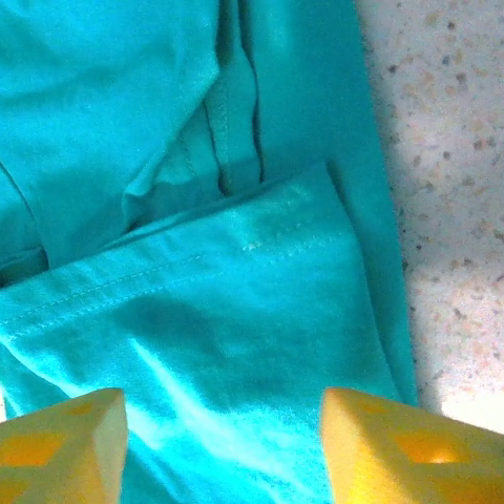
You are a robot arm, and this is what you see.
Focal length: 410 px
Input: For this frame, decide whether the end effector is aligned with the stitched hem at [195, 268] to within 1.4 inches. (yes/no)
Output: yes
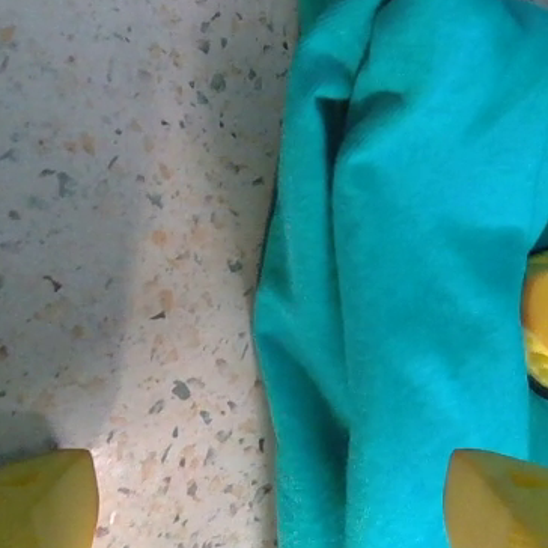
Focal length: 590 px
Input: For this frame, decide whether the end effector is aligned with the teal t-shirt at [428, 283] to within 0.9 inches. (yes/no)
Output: no
